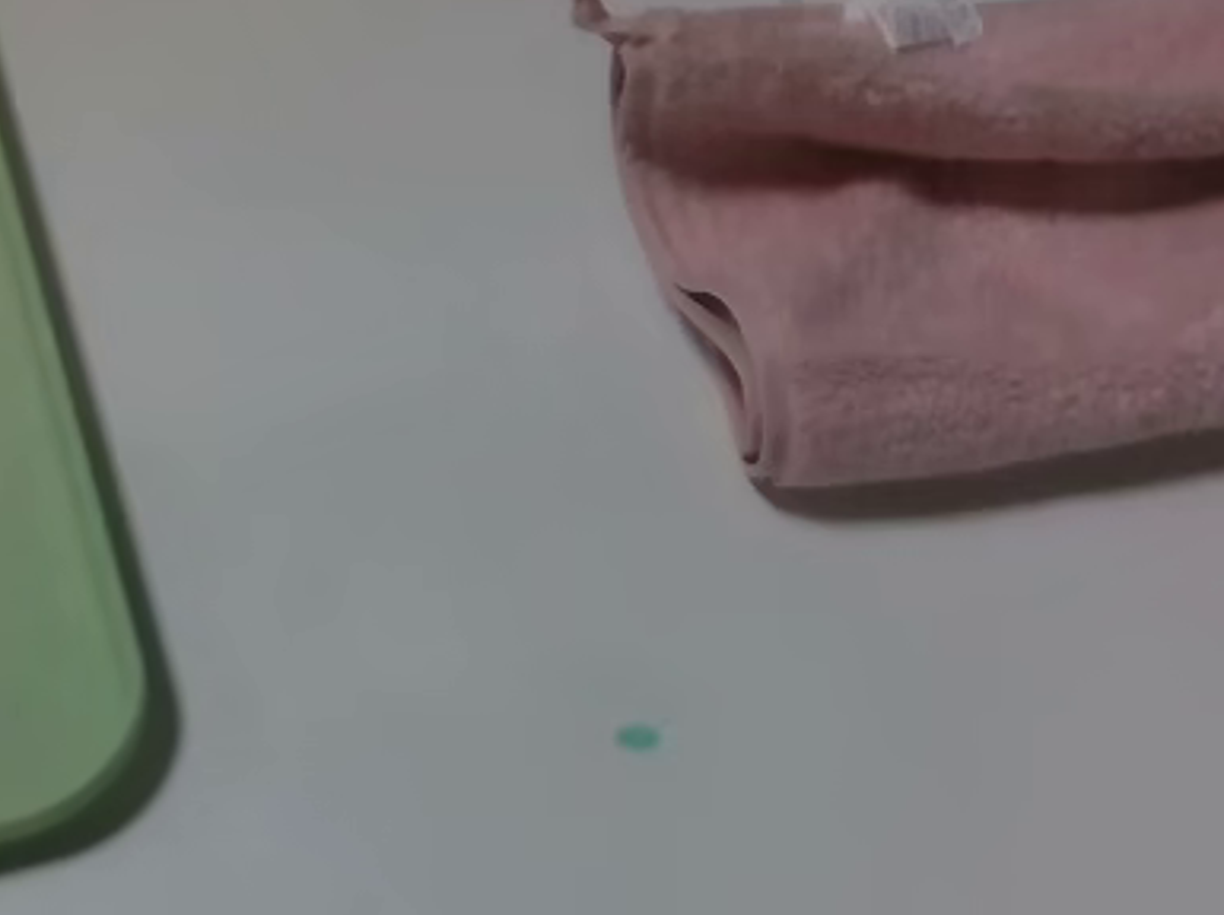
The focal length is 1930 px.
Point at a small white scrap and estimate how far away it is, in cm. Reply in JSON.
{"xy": [920, 14], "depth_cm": 50.5}
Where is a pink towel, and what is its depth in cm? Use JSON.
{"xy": [1117, 220], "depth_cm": 48.1}
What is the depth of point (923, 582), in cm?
44.6
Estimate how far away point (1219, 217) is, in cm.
47.6
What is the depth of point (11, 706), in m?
0.422
